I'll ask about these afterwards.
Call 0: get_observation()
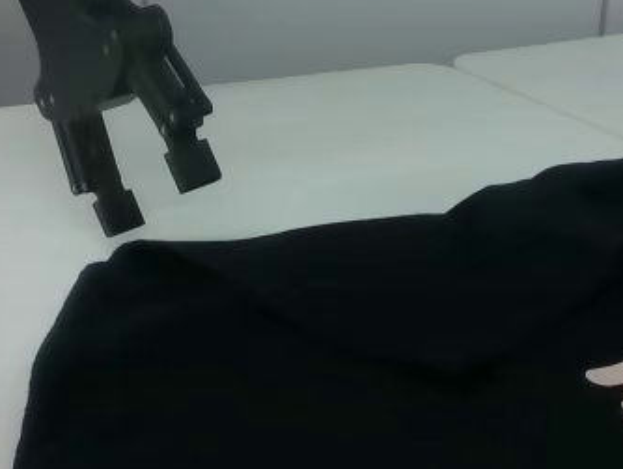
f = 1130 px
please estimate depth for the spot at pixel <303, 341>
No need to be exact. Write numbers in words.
seventeen inches
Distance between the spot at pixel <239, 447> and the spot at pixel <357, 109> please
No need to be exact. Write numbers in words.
sixteen inches
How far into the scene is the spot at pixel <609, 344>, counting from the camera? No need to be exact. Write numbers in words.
seventeen inches
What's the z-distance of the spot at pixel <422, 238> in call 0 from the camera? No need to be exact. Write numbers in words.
twenty-one inches
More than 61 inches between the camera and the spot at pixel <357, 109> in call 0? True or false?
false
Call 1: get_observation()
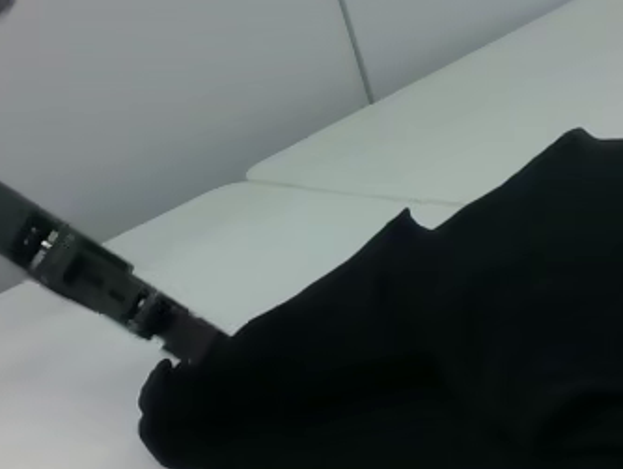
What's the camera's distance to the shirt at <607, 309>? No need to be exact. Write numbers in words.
twenty inches
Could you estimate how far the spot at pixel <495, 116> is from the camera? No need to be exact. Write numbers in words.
thirty-four inches
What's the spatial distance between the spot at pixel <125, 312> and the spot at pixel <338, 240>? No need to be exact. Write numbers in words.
ten inches
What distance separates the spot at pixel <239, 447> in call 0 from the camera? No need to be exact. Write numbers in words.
fifteen inches
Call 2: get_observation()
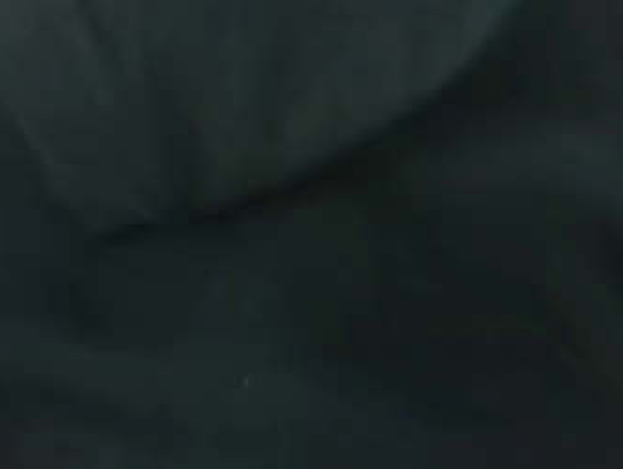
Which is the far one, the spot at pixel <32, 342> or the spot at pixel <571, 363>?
the spot at pixel <32, 342>
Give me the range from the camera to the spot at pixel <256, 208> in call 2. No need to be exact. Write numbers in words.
ten inches
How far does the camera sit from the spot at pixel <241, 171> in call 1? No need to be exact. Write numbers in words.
forty inches
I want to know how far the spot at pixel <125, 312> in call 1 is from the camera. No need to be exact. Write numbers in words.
nineteen inches
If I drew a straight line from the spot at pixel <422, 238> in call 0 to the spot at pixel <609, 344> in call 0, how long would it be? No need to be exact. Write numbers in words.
five inches
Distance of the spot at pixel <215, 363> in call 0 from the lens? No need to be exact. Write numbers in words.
seventeen inches
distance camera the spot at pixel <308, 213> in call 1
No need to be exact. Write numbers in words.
thirty-one inches
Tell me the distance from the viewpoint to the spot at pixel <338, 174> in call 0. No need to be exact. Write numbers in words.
twenty-five inches
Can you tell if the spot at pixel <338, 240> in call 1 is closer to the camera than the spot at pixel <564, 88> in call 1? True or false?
true
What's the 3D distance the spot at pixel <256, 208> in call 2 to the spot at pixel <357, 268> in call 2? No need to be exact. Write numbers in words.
one inch
